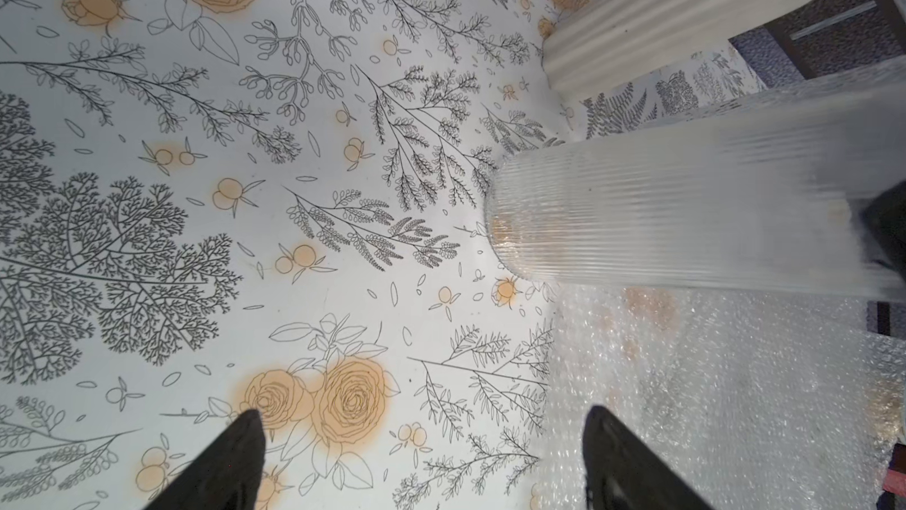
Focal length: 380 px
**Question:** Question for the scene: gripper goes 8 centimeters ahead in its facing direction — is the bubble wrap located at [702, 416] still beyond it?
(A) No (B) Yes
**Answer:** B

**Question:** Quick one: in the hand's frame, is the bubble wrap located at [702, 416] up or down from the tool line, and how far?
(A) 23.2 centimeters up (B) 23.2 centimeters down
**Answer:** B

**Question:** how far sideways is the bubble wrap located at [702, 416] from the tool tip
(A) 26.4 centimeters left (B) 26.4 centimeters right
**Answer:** B

